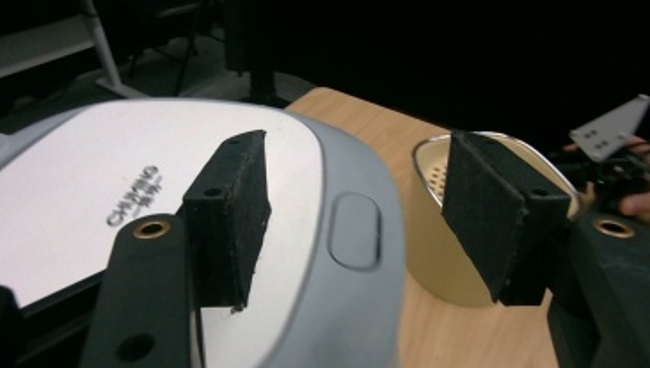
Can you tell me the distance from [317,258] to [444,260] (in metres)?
0.266

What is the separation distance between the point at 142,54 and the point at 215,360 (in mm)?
2599

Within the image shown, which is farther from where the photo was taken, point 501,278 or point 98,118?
point 98,118

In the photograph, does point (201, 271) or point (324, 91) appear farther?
point (324, 91)

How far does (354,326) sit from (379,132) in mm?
542

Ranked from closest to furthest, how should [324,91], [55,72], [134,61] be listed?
1. [324,91]
2. [55,72]
3. [134,61]

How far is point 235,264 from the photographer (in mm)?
82

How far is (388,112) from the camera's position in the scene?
69.9cm

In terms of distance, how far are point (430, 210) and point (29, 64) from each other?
1.966m

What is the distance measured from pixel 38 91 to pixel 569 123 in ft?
7.511

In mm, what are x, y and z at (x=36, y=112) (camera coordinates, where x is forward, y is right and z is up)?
(1801, -1361, 336)

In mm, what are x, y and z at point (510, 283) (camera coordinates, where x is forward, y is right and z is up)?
(83, 40, -21)

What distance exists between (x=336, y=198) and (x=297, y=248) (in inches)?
1.29

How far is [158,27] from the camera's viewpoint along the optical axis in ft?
7.173

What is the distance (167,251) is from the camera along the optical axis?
0.068 metres

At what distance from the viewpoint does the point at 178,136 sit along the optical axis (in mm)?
200

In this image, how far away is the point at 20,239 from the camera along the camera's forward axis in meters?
0.149

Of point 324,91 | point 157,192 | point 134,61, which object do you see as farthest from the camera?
point 134,61

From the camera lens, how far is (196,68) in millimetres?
2215

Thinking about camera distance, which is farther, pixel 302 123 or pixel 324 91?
pixel 324 91

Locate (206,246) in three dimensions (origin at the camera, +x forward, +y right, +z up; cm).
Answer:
(8.0, -2.4, -1.3)

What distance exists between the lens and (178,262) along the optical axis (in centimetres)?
6.6

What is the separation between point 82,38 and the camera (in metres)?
1.788
